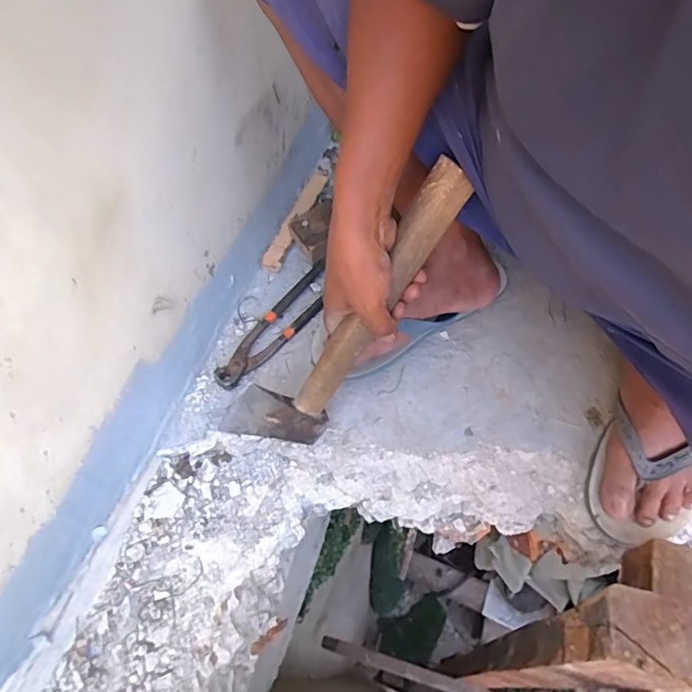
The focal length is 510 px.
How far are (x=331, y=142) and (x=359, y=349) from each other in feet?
1.580

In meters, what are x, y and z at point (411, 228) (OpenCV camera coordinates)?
(0.057, -0.102, 0.432)

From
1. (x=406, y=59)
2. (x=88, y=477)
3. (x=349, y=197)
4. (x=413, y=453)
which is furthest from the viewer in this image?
(x=413, y=453)

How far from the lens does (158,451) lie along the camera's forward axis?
580mm

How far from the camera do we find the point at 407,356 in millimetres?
624

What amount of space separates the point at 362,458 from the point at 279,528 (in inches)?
4.99

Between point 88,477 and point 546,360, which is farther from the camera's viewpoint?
point 546,360

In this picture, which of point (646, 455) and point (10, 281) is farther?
point (646, 455)

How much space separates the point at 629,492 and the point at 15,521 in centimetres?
54.6

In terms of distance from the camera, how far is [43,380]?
0.403 meters

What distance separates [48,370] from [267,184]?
371 millimetres

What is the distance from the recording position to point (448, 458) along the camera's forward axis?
1.836 feet

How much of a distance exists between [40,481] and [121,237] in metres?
0.211

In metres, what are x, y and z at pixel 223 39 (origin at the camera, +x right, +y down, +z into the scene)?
(-0.121, -0.302, 0.484)

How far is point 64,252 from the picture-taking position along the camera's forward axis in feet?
1.282

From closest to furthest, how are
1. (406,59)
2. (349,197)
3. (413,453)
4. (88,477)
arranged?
(406,59) < (349,197) < (88,477) < (413,453)

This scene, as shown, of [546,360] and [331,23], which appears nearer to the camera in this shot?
[331,23]

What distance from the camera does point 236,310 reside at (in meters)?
0.664

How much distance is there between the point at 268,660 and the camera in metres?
0.685

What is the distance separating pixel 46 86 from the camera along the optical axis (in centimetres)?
36.0

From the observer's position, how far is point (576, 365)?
0.607 meters

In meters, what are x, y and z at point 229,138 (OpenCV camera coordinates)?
(-0.130, -0.233, 0.559)

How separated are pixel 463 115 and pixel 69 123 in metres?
0.301
